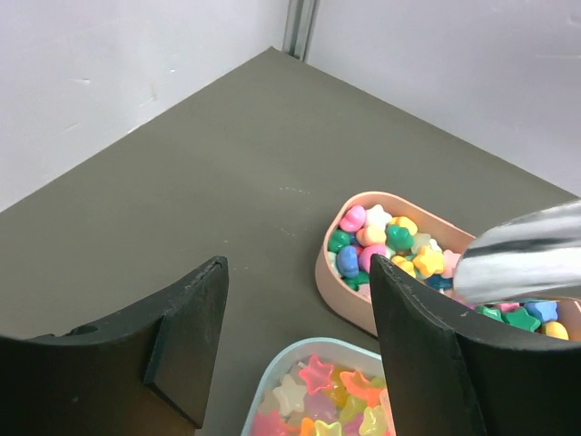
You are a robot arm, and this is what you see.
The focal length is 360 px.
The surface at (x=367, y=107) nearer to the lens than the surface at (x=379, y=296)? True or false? false
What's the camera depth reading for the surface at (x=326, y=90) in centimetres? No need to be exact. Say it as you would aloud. forty-five centimetres
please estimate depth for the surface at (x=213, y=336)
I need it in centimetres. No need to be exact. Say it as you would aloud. thirteen centimetres
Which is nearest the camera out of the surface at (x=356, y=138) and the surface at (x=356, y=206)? the surface at (x=356, y=206)
